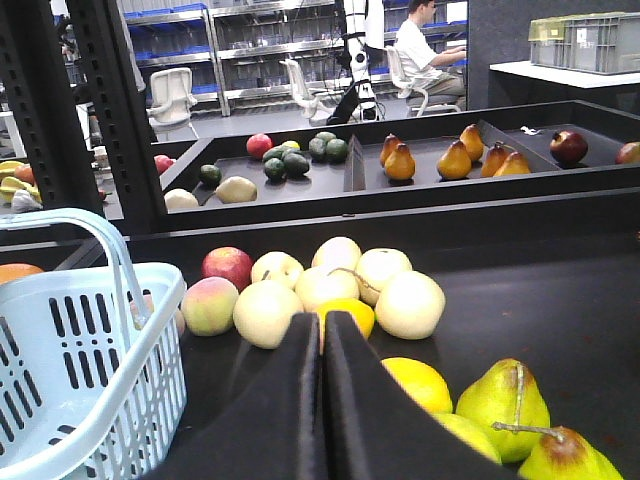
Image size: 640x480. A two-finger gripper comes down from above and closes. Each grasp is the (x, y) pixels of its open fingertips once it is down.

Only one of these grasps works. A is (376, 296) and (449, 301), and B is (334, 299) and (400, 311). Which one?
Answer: A

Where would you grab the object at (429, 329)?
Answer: [[375, 298], [445, 310]]

